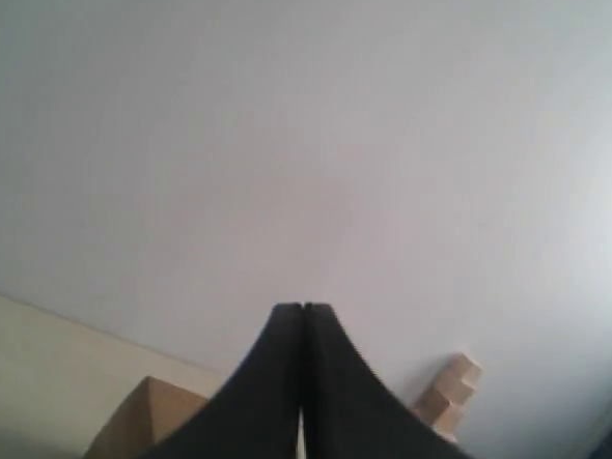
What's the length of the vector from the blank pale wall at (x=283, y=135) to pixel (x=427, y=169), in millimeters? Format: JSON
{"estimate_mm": 242}

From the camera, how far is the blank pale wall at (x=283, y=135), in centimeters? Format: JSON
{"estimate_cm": 66.5}

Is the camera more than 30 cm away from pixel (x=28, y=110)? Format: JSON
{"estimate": true}

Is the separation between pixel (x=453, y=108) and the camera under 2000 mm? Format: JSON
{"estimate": true}

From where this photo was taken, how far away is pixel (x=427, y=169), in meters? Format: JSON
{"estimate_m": 0.772}

